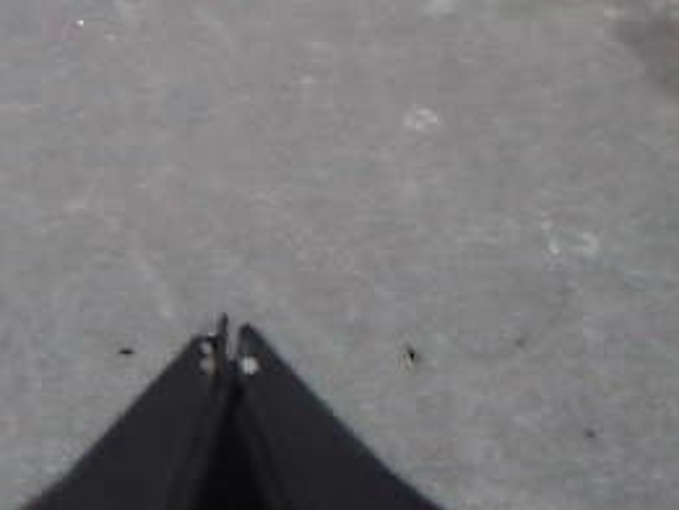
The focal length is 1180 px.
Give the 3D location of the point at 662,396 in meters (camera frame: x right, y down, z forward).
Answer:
(0.077, 0.033, 0.298)

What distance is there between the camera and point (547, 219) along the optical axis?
0.351 m

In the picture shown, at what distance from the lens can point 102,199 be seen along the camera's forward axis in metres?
0.350

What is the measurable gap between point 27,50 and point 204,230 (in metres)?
0.127

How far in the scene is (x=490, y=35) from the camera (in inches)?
17.27

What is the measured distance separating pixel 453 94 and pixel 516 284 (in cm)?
9.9

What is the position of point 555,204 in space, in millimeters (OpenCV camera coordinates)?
(63, -15, 357)

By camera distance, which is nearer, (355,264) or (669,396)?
(669,396)

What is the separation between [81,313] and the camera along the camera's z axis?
31.0 centimetres

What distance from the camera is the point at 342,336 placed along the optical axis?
1.011ft

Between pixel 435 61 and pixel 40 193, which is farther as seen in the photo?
pixel 435 61

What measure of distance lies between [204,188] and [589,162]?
120mm

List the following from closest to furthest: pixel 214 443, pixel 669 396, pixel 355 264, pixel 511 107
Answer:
pixel 214 443 < pixel 669 396 < pixel 355 264 < pixel 511 107

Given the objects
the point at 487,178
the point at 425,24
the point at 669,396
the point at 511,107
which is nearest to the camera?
the point at 669,396

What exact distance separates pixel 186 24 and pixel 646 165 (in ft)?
0.570

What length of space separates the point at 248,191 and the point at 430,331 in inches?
3.04

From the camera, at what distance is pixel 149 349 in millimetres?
301

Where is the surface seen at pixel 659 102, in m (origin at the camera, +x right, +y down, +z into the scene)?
(0.106, -0.051, 0.404)

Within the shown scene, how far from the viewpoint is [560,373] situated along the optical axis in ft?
0.990

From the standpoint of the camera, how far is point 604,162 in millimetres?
376

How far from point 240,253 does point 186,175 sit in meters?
0.042

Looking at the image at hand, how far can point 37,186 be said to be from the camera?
0.353m
